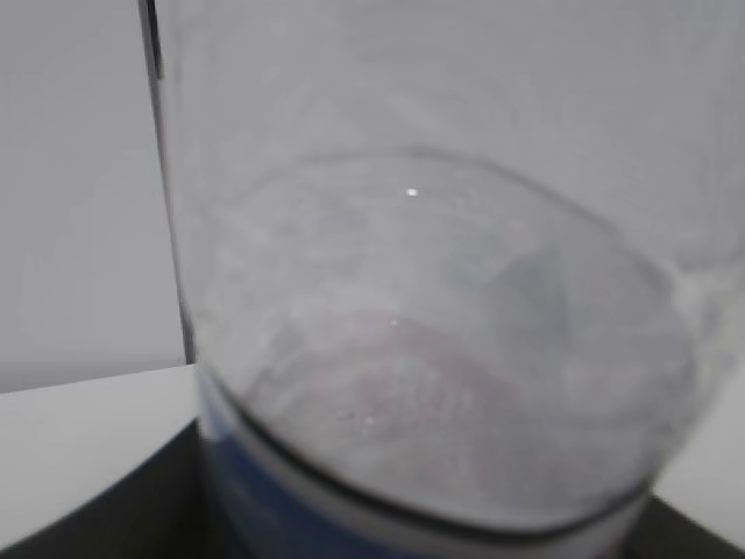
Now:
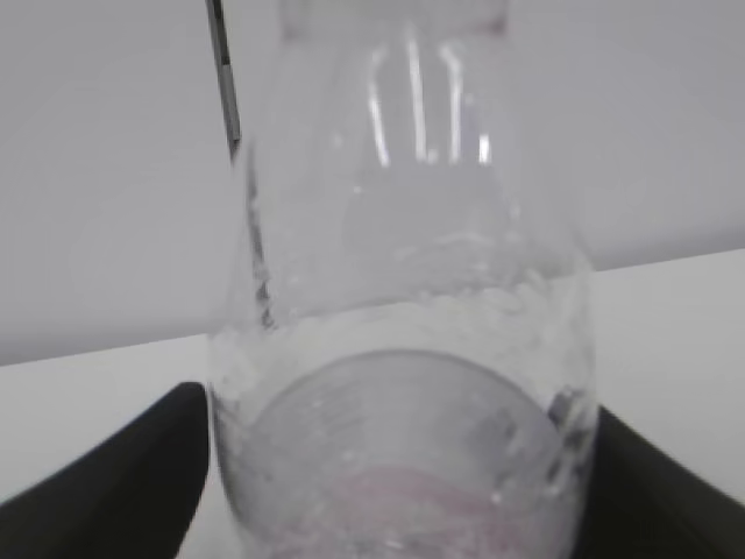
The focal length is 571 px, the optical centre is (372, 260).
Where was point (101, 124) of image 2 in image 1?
[34, 166]
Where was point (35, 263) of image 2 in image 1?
out of view
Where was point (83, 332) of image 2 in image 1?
[6, 376]
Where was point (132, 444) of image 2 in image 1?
on the gripper
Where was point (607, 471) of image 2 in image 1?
on the gripper
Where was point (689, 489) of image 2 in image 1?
on the gripper
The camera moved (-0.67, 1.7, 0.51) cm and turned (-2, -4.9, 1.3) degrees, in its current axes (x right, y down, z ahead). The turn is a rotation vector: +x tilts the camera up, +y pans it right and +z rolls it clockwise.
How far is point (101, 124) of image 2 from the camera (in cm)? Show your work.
In image 1: (34, 166)
Lens distortion: small
With the camera's turn undone = (34, 166) rotated by (2, 4.9, -1.3) degrees = (93, 157)
Shift in y = 157 − 124 = 33 px
Pixels from centre = 157 − 260 = -103 px
Depth = (focal length × move down − pixels from centre × move ahead) / shift = (571 × 1.7 − (-103) × 0.51) / 33 = (970.7 − (-52.53)) / 33 = 1023.23 / 33 = 31.0 cm
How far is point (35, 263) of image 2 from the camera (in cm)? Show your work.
In image 1: out of view, so can't triangulate
Estimated depth ≈ 34.4 cm
